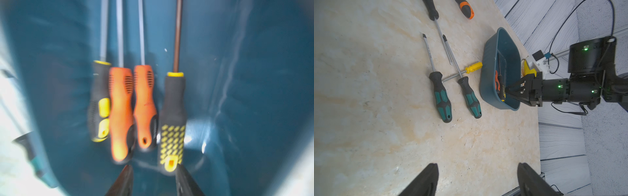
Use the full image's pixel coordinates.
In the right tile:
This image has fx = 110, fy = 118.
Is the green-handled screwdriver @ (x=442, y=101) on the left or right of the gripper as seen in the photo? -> left
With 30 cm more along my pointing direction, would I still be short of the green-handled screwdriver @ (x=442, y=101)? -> no
